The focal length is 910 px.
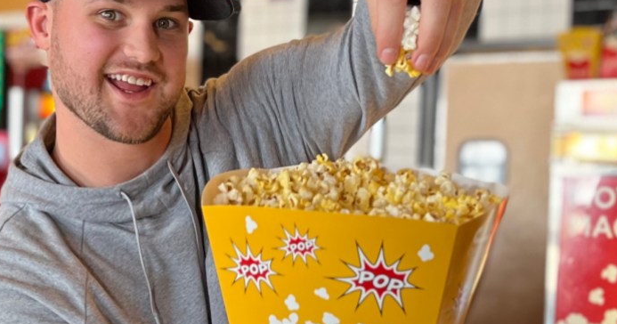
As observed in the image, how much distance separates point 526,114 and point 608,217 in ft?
9.25

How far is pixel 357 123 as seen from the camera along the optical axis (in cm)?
124

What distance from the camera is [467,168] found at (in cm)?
426

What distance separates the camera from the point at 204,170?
130 centimetres

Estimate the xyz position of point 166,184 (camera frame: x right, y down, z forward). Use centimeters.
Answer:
(-19, 3, 125)

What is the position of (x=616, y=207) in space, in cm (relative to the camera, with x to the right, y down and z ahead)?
(45, 7, 136)

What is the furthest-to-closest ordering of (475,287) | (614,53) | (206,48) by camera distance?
(206,48) > (614,53) > (475,287)

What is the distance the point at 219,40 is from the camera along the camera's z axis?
5.76 meters

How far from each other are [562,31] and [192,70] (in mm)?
2399

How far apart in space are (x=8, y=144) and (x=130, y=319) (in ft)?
16.9

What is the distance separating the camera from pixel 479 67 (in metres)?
4.25

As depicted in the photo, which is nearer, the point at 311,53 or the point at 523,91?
the point at 311,53

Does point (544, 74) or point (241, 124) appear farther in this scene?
point (544, 74)

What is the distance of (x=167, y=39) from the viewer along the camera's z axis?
3.98 ft

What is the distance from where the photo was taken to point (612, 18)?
4.52 m

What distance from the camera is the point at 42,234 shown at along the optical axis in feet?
4.00

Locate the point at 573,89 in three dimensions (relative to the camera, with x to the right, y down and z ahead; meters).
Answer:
(1.11, -0.30, 3.86)

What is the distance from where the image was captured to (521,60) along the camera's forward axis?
4151 millimetres

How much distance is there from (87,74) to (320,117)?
32 cm

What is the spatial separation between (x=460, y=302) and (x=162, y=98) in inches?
20.2

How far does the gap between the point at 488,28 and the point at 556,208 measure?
3463mm

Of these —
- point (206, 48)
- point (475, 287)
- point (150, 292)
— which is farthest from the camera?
point (206, 48)

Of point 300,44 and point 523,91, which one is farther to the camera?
point 523,91
